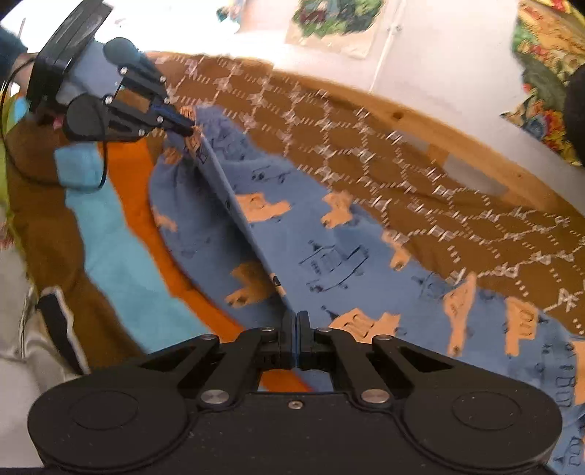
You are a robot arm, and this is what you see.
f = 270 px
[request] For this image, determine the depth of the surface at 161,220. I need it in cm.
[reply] The surface at 161,220 sits about 24.1 cm away.
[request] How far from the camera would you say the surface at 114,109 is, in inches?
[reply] The surface at 114,109 sits about 6.8 in away.
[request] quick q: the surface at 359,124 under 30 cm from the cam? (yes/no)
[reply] no
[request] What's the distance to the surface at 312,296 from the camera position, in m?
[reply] 0.221 m or so.
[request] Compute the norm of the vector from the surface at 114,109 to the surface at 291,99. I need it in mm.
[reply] Roughly 411 mm.
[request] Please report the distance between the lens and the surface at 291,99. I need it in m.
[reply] It's roughly 0.506 m from the lens.
